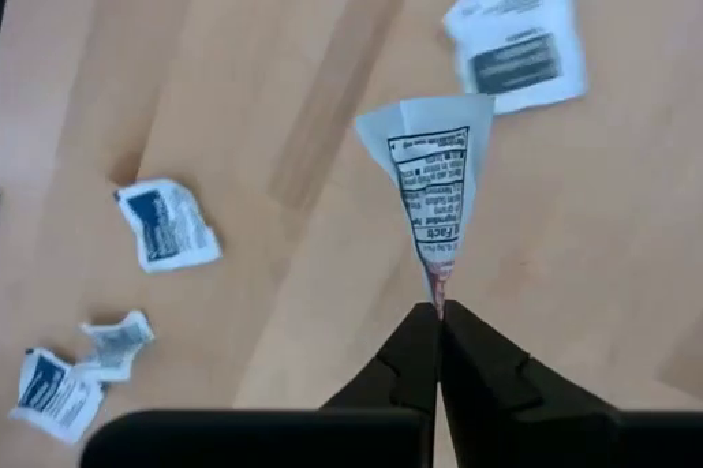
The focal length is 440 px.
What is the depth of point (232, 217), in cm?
22.6
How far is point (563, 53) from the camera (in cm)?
18.7
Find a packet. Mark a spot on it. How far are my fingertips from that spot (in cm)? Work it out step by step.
Where the fingertips would meet: at (433, 317), depth ≈ 10.9 cm
Packet: at (178, 244), depth ≈ 23.0 cm
Ahead = object depth − fingertip depth = 23.0 − 10.9 = 12.1 cm
Right of the fingertips ≈ -12.2 cm
Down from the fingertips ≈ -1.7 cm
Straight-line distance = √(ahead² + right² + down²) = √(12.1² + (-12.2)² + (-1.7)²) = 17.3 cm
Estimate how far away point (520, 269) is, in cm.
21.0
